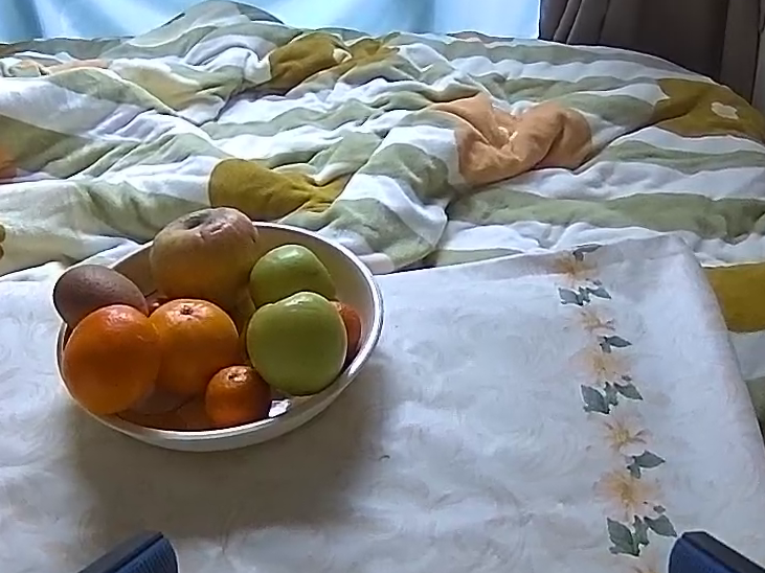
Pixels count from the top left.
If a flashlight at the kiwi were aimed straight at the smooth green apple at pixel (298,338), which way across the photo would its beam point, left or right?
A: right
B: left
A
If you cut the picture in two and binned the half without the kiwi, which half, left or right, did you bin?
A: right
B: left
A
